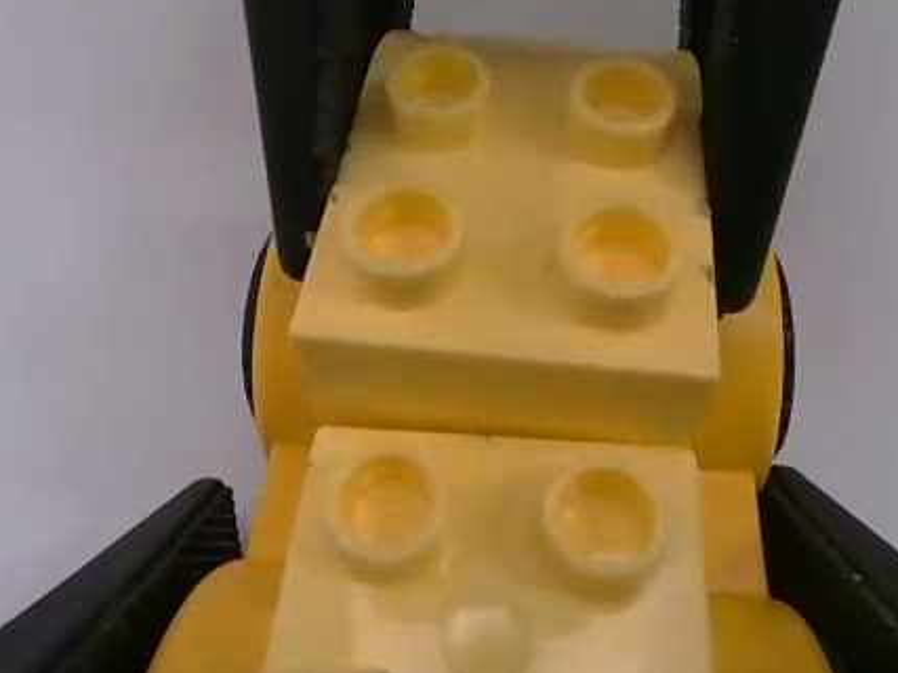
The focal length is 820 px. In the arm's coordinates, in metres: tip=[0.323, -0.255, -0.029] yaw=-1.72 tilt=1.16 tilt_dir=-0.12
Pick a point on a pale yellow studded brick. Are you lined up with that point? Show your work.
Pale yellow studded brick: at (480, 573)
Spot straight below the gripper: (491, 520)
Offset right in the picture: about 0.001 m
Offset up in the picture: about -0.015 m
Picture right, in the arm's axes = (cos(yaw), sin(yaw)) = (cos(-1.72), sin(-1.72)) = (-0.149, -0.989)
Picture up, in the arm's axes = (-sin(yaw), cos(yaw)) = (0.989, -0.149)
Move = offset right * picture right + offset up * picture up = 0.001 * (-0.149, -0.989) + (-0.015) * (0.989, -0.149) = (-0.015, 0.001) m
Goal = tip + move = (0.323, -0.255) + (-0.015, 0.001) = (0.308, -0.254) m
Length of the move = sqrt((-0.015)^2 + 0.001^2) = 0.015 m
Lined up (within 0.02 m)? 0.015 < 0.02, so yes
